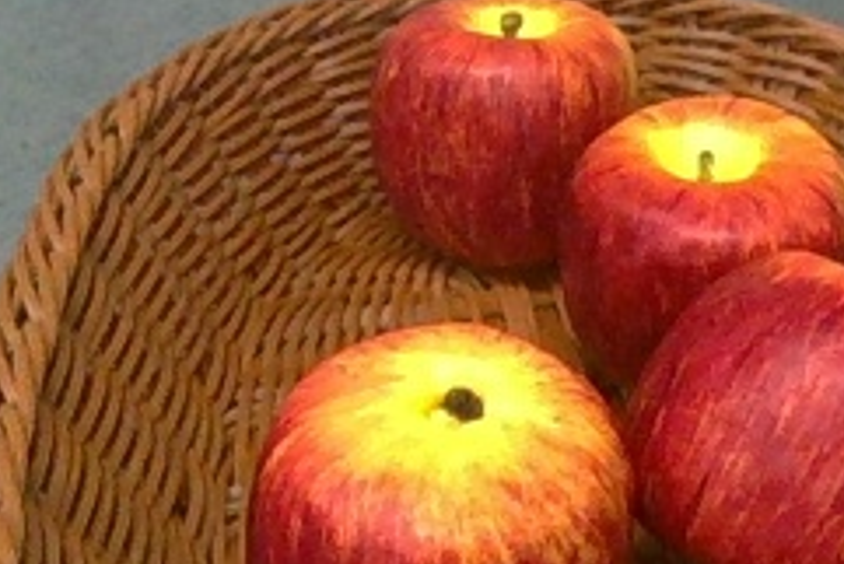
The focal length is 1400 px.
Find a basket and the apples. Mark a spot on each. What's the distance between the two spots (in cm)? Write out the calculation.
Basket: pixel (103, 250), depth ≈ 29.9 cm
Apples: pixel (436, 551), depth ≈ 21.7 cm
Difference across the image ≈ 8.2 cm
Depth difference = 29.9 − 21.7 = 8.2 cm
Distance = √(difference across the image² + depth difference²) = √(8.2² + 8.2²) = 11.6 cm
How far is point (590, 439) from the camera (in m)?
0.237
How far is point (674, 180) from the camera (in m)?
0.303
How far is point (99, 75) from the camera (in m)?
0.509
